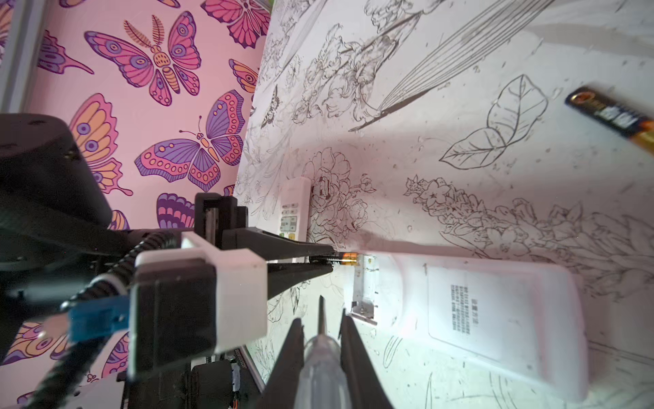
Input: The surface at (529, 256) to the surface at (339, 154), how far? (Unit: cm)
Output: Best guess: 19.1 cm.
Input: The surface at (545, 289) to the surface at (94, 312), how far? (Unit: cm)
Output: Best guess: 18.9 cm.
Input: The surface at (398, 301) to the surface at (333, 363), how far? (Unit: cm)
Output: Best guess: 11.3 cm.
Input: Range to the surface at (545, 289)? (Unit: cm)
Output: It's roughly 11.2 cm from the lens.
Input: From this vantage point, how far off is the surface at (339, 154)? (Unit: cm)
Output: 27.5 cm.
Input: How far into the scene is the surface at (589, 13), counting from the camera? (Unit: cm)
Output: Roughly 12.6 cm from the viewpoint.
